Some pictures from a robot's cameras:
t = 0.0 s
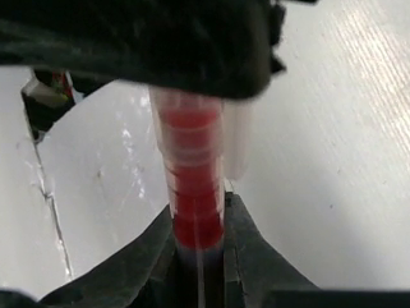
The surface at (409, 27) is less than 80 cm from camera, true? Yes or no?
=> yes
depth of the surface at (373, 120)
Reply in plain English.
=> Looks like 34 cm.
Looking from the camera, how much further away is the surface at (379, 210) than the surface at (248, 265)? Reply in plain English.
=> Around 24 cm, I think.
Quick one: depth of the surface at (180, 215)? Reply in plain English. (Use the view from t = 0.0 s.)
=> Roughly 9 cm from the viewpoint.
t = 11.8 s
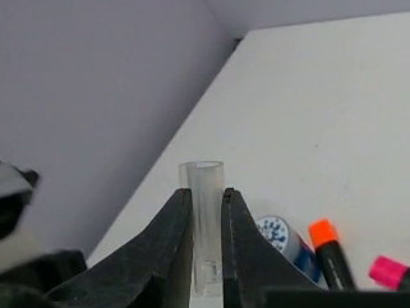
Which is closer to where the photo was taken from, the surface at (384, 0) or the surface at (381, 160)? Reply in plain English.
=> The surface at (381, 160) is in front.
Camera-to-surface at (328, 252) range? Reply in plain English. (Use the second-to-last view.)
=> It's about 34 cm away.
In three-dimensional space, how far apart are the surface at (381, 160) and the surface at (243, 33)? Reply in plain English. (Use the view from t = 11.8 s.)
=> Just about 50 cm.
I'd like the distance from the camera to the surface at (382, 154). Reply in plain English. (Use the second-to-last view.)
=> I'd say 34 cm.
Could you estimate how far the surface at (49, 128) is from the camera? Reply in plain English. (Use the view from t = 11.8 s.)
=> It's 78 cm away.
